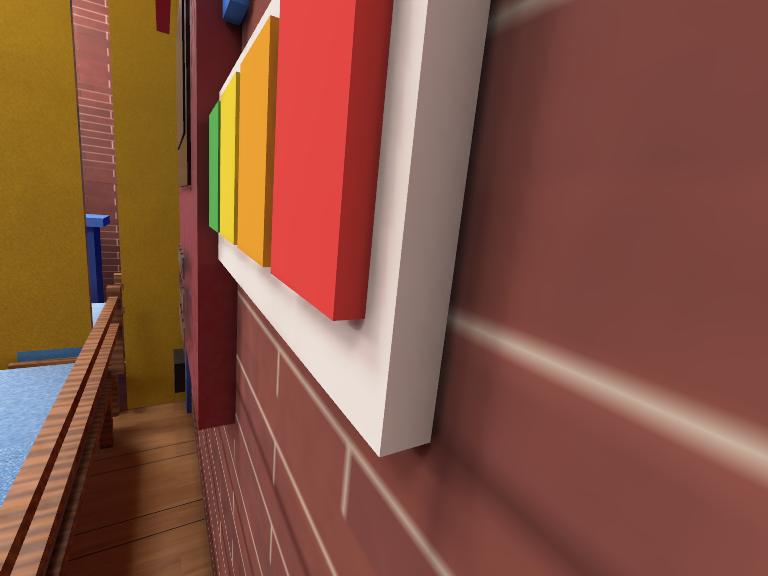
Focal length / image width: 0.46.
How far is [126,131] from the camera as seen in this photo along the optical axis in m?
2.10

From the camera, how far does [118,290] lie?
6.481ft

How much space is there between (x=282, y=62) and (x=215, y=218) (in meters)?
0.44

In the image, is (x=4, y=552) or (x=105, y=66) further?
(x=105, y=66)

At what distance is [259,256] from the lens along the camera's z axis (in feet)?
1.16

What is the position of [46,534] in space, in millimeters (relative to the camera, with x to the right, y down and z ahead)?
(-712, 520, 773)

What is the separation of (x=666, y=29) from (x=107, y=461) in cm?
269.6

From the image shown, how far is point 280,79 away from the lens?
279 millimetres

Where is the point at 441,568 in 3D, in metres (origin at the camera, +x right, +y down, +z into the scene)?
(0.034, 0.168, 0.219)

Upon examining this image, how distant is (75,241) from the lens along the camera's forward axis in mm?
2096

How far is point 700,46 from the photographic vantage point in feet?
0.36

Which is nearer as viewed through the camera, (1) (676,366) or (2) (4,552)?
(1) (676,366)

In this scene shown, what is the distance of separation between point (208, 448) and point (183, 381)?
49.0cm

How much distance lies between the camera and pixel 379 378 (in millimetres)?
198

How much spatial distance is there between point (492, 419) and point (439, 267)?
8.1 centimetres

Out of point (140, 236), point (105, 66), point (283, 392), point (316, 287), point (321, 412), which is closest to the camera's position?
point (316, 287)

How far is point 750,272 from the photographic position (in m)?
0.10

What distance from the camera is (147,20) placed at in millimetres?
2041

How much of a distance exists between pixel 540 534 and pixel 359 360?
120mm

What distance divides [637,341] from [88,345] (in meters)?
1.70

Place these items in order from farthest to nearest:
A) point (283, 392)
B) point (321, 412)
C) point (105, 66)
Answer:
point (105, 66) → point (283, 392) → point (321, 412)

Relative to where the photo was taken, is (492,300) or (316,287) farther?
(316,287)

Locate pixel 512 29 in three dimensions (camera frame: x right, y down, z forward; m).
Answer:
(0.059, -0.118, 0.167)
